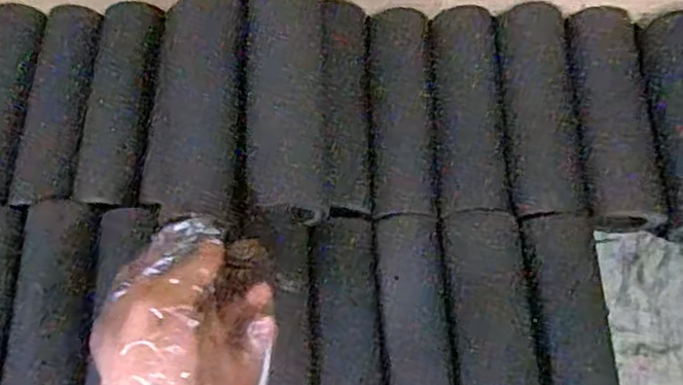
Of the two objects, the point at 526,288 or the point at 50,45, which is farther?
the point at 50,45

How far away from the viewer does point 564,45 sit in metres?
0.56

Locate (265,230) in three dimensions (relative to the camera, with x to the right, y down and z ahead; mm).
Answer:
(-52, 25, 462)

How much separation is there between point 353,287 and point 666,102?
0.28 metres

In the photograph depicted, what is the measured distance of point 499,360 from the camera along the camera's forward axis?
0.48 m

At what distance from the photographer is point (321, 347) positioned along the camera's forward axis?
46.7cm

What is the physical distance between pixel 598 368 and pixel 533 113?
0.624 ft

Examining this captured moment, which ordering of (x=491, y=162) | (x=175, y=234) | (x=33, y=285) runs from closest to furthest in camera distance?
(x=175, y=234) → (x=33, y=285) → (x=491, y=162)

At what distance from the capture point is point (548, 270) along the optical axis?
1.625 ft

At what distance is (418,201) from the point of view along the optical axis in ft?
1.67

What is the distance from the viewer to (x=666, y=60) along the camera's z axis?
548 millimetres

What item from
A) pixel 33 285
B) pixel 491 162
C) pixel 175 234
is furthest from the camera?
pixel 491 162

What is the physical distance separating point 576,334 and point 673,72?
0.22m

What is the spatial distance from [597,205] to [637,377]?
12.5 centimetres

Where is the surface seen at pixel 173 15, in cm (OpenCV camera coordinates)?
(-13.8, -14.5, 53.8)

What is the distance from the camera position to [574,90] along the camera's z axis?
0.55 meters

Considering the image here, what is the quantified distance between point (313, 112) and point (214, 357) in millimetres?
202

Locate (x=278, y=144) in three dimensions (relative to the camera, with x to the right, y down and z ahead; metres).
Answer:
(-0.046, -0.035, 0.484)

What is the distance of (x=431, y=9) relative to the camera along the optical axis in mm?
561

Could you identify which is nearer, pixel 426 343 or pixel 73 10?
pixel 426 343

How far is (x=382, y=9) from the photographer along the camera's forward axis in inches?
21.95

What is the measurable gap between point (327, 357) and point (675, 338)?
0.843 feet

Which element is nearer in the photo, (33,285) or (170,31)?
(33,285)
